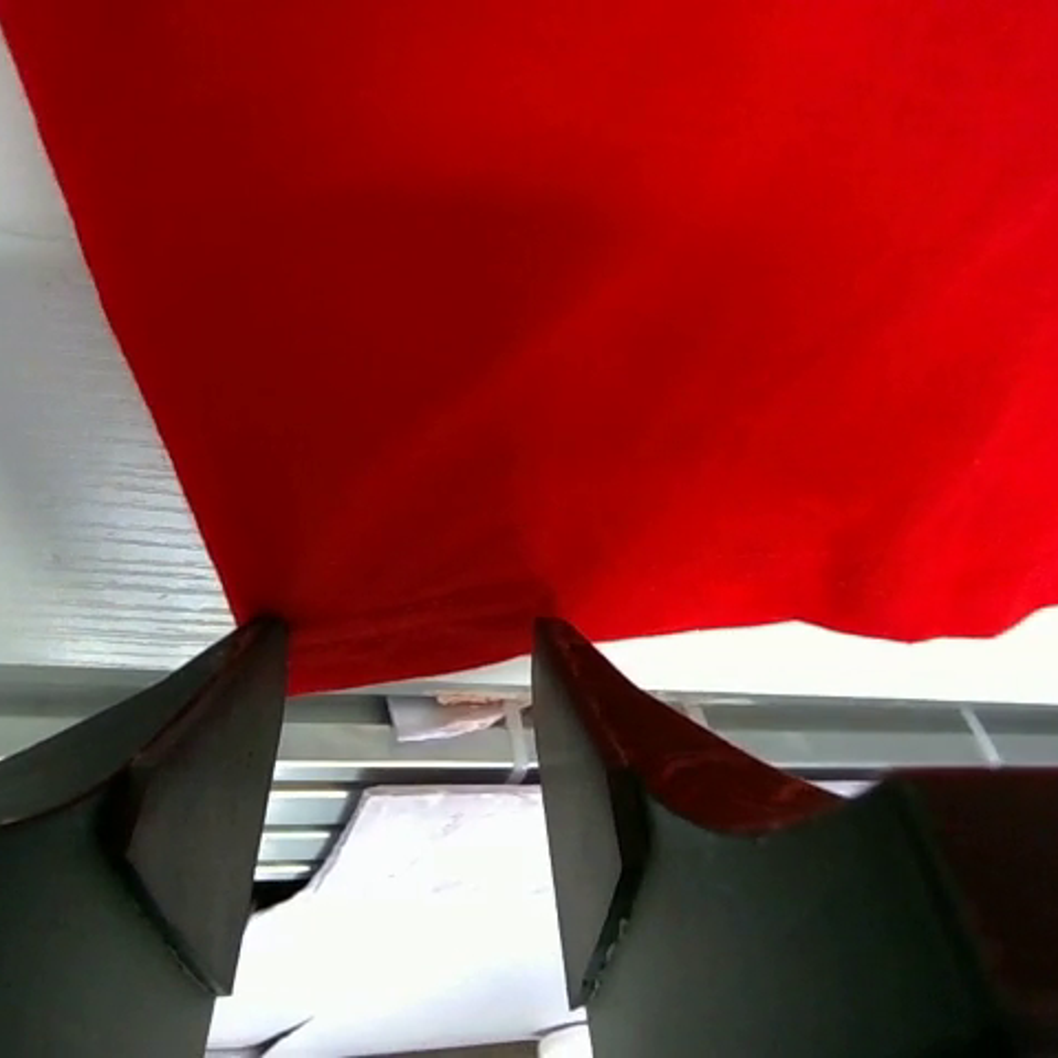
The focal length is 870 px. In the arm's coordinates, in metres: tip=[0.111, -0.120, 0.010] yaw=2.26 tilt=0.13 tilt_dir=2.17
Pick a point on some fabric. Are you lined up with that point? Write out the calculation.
Fabric: at (624, 318)
Going straight down, the gripper lands at: (404, 634)
Offset right in the image ≈ 0.029 m
Offset up in the image ≈ 0.065 m
Image right, in the arm's axes = (cos(yaw), sin(yaw)) = (cos(2.26), sin(2.26)) = (-0.636, 0.772)
Image up, in the arm's axes = (-sin(yaw), cos(yaw)) = (-0.772, -0.636)
Move = offset right × image right + offset up × image up = 0.029 × (-0.636, 0.772) + 0.065 × (-0.772, -0.636) = (-0.069, -0.019) m
New position = tip + move = (0.111, -0.120) + (-0.069, -0.019) = (0.042, -0.139) m
Distance to move = √((-0.069)² + (-0.019)²) = 0.072 m
Lined up (within 0.02 m)? 0.072 ≥ 0.02, so no
